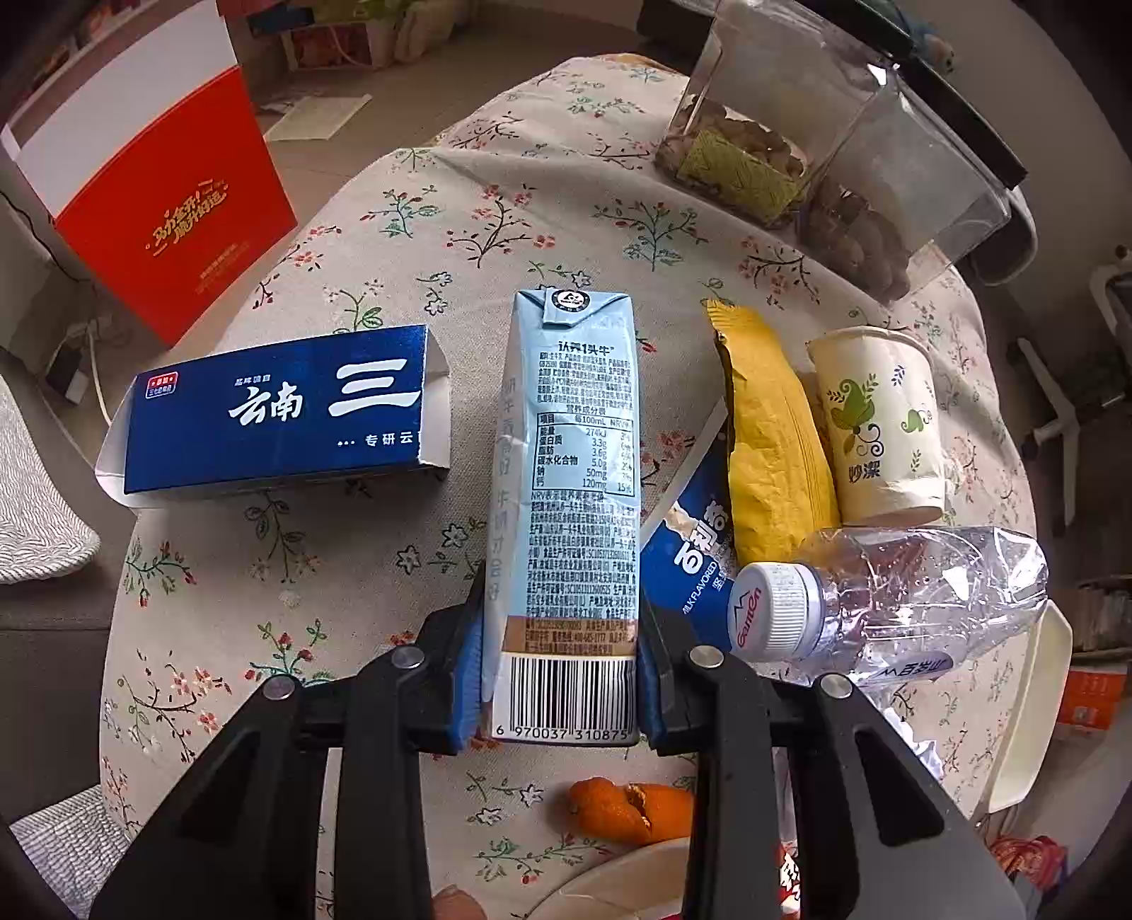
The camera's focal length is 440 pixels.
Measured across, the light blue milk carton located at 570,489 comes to 3.3 centimeters.
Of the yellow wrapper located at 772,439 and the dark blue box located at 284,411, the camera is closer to the dark blue box.
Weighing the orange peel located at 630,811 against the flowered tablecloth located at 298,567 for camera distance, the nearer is the orange peel.
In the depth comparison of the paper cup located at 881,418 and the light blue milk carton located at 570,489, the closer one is the light blue milk carton.
